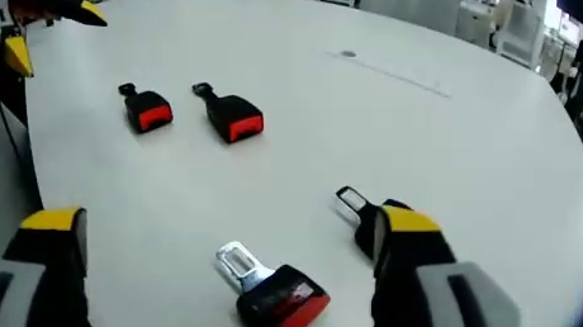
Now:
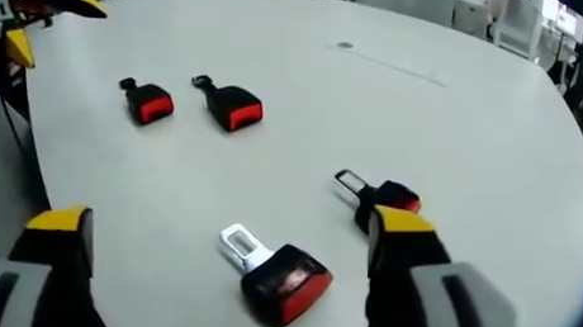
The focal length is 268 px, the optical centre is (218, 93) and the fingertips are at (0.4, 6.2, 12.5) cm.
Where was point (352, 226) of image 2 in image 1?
[353, 245]
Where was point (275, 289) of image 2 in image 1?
[272, 310]
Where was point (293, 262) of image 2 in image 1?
[290, 283]
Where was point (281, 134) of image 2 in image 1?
[282, 148]
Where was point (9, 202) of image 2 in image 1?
[5, 207]
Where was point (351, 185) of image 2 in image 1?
[352, 203]
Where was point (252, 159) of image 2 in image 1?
[252, 172]
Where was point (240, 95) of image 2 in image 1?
[241, 105]
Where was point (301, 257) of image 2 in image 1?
[298, 278]
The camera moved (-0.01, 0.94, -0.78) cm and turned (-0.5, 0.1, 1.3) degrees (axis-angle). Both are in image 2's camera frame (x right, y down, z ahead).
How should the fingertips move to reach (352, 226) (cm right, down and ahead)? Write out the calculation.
In image 1: (353, 245)
Lens distortion: too large to triangulate
Depth by eye ≈ 18.8 cm
Right of the camera ≈ 11.5 cm
Down from the camera ≈ 11.4 cm
From the fingertips = (right, down, depth) − fingertips = (11.5, 11.4, 18.8) − (0.4, 6.2, 12.5) = (11.1, 5.2, 6.3) cm
Between the fingers? no
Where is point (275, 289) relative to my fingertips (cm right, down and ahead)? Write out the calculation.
In image 1: (272, 310)
Lens distortion: too large to triangulate
Depth by eye ≈ 13.0 cm
Right of the camera ≈ 3.5 cm
Down from the camera ≈ 12.1 cm
From the fingertips = (right, down, depth) − fingertips = (3.5, 12.1, 13.0) − (0.4, 6.2, 12.5) = (3.1, 5.9, 0.5) cm
Between the fingers? no
